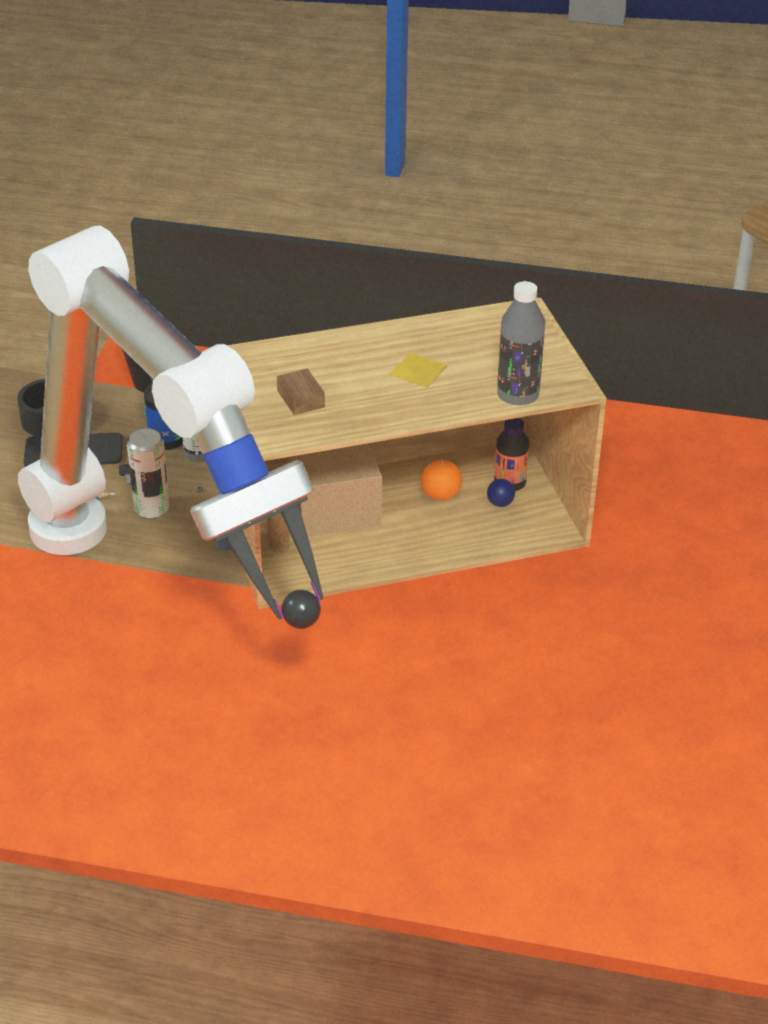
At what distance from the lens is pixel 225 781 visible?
2236 mm

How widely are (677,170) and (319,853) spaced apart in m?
3.165

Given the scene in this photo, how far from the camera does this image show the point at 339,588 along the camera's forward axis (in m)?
2.504

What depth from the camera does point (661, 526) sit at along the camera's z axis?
2627 mm

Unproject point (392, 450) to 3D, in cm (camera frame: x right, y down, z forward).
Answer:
(1.3, -9.4, 271.1)

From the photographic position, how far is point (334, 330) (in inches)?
99.93

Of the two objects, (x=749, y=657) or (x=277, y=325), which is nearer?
(x=749, y=657)

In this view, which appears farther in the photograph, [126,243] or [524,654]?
[126,243]

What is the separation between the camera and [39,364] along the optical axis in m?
4.132

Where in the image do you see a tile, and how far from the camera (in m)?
(418,369), 2.463 m

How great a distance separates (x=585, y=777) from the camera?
88.48 inches

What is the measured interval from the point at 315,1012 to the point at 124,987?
30.9cm

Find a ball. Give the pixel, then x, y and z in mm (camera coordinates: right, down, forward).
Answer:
(500, 492), at (172, -29, 2617)

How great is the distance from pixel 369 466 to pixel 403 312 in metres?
0.565

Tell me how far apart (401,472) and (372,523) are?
0.453 feet

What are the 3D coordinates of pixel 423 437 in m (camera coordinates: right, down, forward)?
(0.061, -0.114, 2.712)

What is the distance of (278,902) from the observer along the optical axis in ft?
6.912

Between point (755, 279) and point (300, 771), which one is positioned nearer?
point (300, 771)

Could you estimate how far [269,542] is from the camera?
2.559 metres
